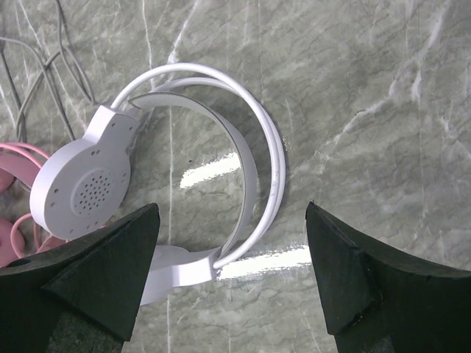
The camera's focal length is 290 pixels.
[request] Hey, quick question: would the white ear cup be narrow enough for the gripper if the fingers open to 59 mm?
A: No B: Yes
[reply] A: No
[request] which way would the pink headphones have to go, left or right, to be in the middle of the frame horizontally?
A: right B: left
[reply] A: right
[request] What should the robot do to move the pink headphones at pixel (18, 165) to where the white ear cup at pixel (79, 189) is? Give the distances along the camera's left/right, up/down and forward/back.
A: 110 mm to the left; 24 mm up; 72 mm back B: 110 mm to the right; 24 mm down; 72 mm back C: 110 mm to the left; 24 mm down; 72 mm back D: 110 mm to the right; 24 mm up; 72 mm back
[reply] B: 110 mm to the right; 24 mm down; 72 mm back
